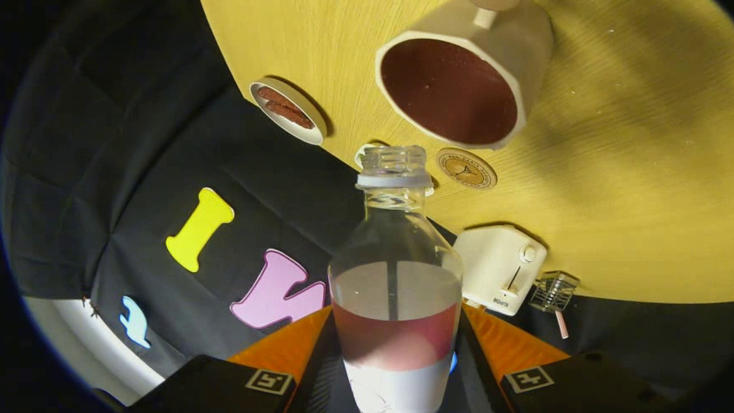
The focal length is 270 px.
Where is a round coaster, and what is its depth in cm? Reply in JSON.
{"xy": [466, 169], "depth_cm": 43.4}
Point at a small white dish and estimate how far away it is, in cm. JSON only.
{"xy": [287, 110], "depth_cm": 55.6}
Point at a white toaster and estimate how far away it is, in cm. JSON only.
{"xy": [499, 267], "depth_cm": 44.3}
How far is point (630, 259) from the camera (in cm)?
38.8
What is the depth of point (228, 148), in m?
0.793
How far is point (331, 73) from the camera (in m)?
0.371
